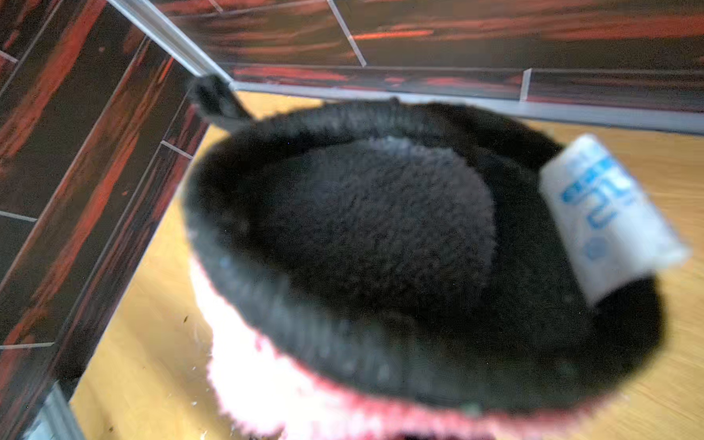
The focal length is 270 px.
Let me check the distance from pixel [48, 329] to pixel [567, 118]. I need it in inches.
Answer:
38.7 inches
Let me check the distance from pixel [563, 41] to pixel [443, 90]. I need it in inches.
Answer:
6.1 inches
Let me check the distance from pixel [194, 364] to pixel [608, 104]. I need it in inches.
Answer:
26.3 inches
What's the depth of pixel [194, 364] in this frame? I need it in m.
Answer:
0.444 meters
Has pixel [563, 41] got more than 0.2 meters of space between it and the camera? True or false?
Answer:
True
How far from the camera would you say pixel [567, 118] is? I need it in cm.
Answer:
31.7 centimeters
